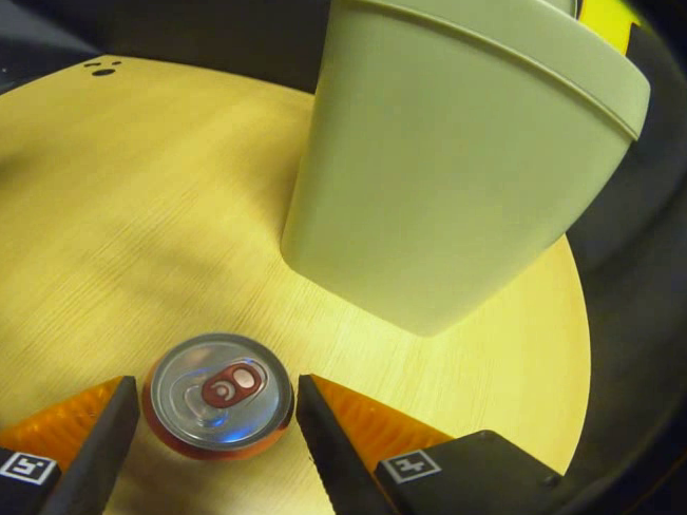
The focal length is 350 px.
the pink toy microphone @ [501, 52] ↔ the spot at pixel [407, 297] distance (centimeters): not in this picture
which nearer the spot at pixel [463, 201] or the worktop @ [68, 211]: spot at pixel [463, 201]
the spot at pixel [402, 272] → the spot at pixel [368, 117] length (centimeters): 13.2
